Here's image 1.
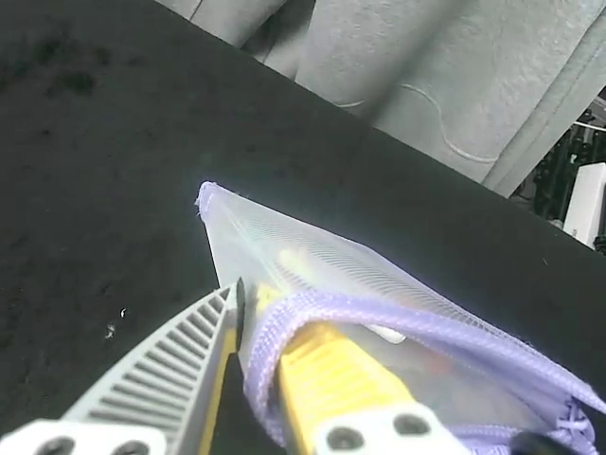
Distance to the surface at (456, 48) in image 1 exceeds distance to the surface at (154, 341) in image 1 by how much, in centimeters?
about 40.0 cm
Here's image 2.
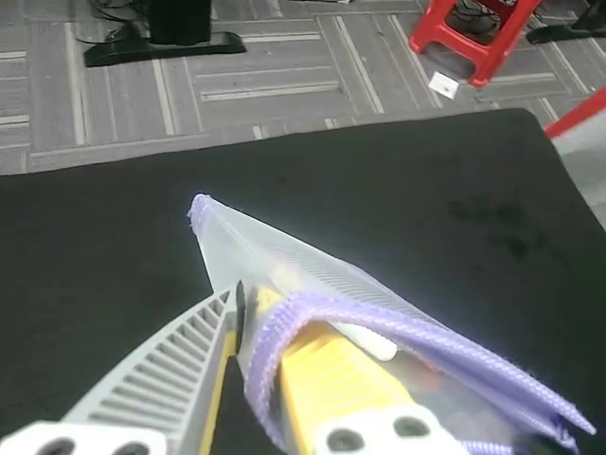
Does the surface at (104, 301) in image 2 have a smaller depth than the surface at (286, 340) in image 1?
no
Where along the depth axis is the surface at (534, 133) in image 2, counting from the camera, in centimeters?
about 47.3 cm
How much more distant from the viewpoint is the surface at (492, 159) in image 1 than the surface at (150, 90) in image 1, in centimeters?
about 17.9 cm
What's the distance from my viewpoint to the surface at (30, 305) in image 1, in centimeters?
about 29.5 cm
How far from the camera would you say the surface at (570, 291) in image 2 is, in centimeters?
about 39.4 cm
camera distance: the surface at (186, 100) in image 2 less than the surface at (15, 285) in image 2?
no
